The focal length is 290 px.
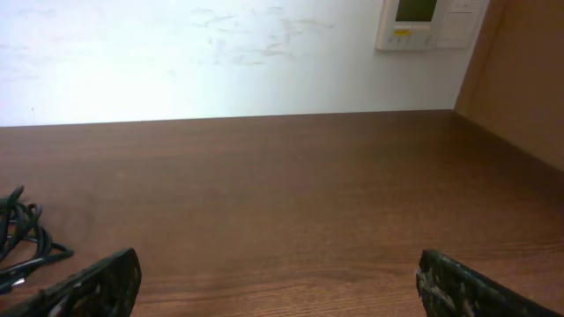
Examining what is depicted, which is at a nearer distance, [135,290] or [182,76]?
[135,290]

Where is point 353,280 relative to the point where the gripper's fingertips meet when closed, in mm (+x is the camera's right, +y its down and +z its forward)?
(76, 90, 194)

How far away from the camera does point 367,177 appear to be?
449 millimetres

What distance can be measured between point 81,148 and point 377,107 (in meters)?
0.623

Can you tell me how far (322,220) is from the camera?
1.188ft

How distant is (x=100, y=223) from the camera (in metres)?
0.344

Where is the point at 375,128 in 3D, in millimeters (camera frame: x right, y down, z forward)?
(206, -63, 609)

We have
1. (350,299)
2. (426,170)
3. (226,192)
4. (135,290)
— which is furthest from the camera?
(426,170)

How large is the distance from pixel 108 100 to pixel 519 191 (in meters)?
0.739

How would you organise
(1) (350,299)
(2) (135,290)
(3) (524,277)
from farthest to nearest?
1. (3) (524,277)
2. (1) (350,299)
3. (2) (135,290)

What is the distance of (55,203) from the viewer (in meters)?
0.371

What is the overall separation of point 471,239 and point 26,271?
0.483 m

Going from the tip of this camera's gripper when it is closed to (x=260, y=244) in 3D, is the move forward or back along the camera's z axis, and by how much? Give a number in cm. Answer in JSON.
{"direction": "forward", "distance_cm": 23.1}

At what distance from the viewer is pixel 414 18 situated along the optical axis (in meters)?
0.586

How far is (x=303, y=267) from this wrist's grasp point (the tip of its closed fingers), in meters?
0.222

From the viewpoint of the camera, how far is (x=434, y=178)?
17.88 inches

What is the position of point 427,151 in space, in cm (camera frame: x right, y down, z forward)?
(27.6, -1.1, 52.9)

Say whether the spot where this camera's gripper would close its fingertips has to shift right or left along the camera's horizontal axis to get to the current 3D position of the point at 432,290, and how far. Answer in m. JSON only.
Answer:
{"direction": "right", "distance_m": 0.046}

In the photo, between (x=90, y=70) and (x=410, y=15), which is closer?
(x=90, y=70)

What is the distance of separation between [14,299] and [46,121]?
43.2 cm

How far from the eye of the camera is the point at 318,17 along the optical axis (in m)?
0.557

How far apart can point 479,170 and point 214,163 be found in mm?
446

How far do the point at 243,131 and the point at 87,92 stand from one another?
1.025ft

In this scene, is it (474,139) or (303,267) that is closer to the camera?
(303,267)

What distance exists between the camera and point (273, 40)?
1.856ft

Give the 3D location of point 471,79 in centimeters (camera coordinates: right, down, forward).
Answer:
(46.0, -18.6, 67.7)

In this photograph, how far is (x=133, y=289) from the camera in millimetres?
91
